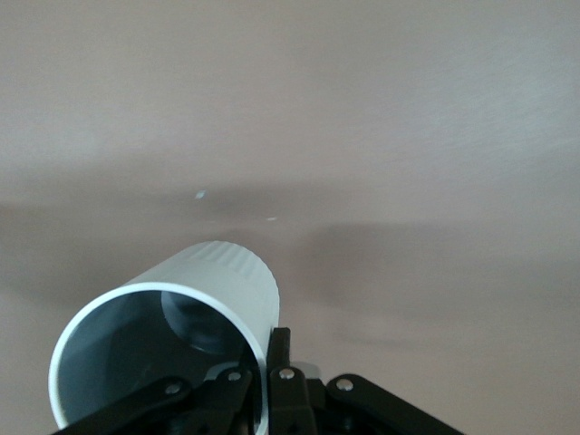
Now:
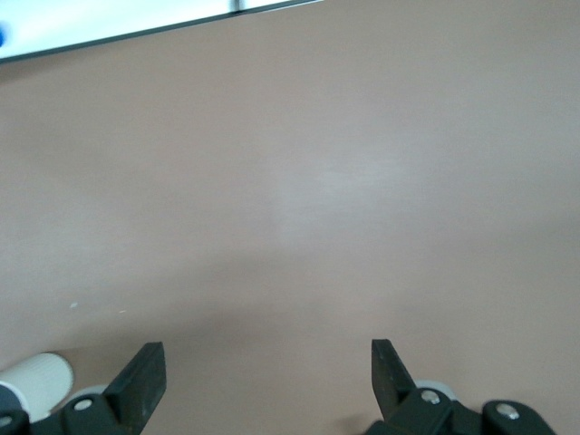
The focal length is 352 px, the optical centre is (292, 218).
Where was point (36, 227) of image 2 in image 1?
[156, 63]
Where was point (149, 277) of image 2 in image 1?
[325, 174]
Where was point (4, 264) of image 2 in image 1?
[107, 118]
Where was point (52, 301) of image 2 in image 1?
[169, 187]
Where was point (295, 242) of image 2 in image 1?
out of view
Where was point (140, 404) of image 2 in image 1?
on the gripper
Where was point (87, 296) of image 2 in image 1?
[221, 188]
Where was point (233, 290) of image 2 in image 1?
[468, 219]
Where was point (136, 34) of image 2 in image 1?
out of view
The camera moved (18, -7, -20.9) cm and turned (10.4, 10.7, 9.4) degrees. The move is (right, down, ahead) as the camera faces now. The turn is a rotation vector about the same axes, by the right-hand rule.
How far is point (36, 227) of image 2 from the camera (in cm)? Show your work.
In image 1: (156, 63)
Lens distortion: small
Corrected for the turn = (156, 63) rotated by (-10.4, -10.7, -9.4) degrees = (64, 153)
Parallax in y = 153 - 227 = -74 px
Pixels from centre = 153 - 218 = -65 px
Depth = (focal length × move down - pixels from centre × move ahead) / parallax = (352 × (-7) - (-65) × (-20.9)) / (-74) = (-2464 - 1358.5) / (-74) = -3822.5 / (-74) = 51.7 cm
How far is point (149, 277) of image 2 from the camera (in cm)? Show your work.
In image 1: (325, 174)
Lens distortion: small
Corrected for the turn = (325, 174) rotated by (-10.4, -10.7, -9.4) degrees = (257, 239)
Parallax in x = 257 - 149 = 108 px
Pixels from centre = 257 - 292 = -35 px
Depth = (focal length × move right - pixels from centre × move ahead) / parallax = (352 × 18 - (-35) × (-20.9)) / 108 = (6336 - 731.5) / 108 = 5604.5 / 108 = 51.9 cm
